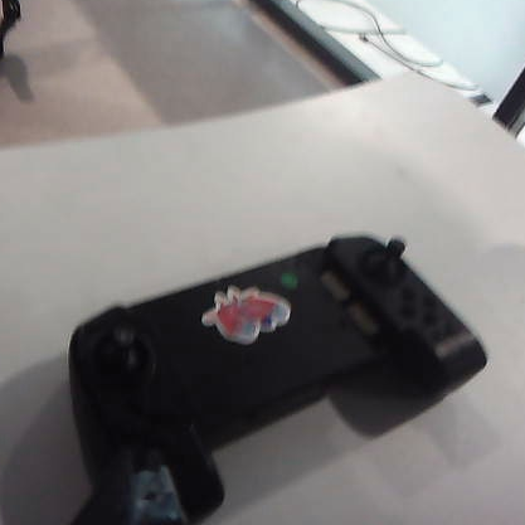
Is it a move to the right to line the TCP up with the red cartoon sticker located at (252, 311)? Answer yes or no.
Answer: yes
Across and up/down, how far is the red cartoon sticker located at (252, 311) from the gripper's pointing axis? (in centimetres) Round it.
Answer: Go 4 centimetres right and 11 centimetres down.
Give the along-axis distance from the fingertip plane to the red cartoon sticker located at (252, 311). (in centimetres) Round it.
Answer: Something like 20 centimetres.
